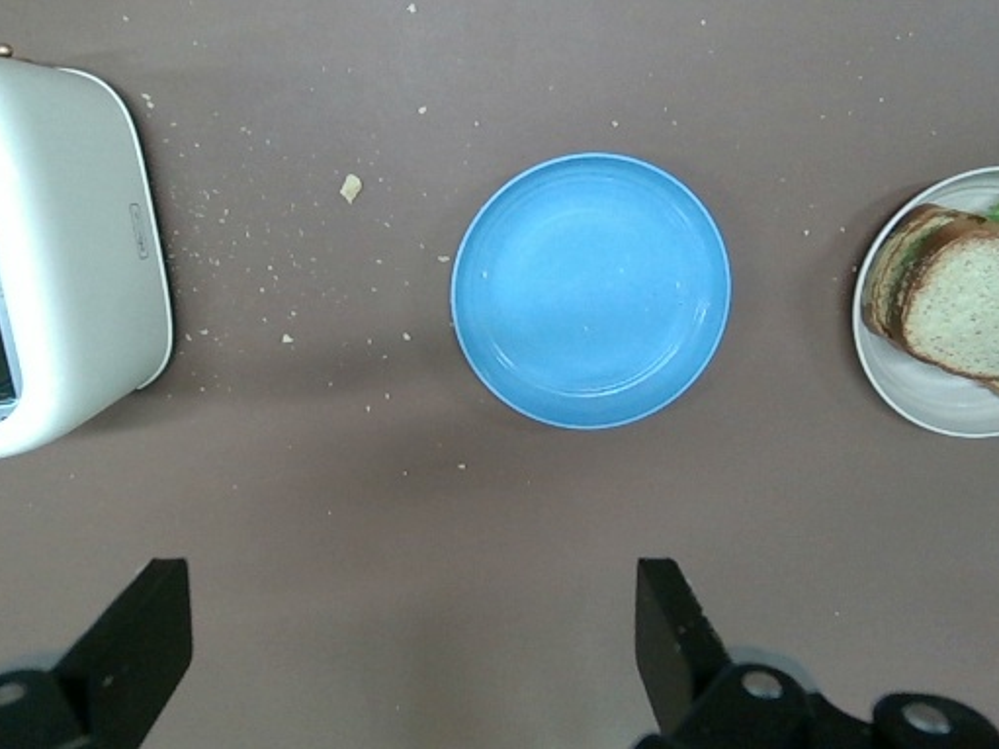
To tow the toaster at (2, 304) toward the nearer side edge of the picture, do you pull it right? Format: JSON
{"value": "no"}
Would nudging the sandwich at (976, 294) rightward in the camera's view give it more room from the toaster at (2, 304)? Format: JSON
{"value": "yes"}
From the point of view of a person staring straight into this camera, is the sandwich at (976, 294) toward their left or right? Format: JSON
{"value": "left"}
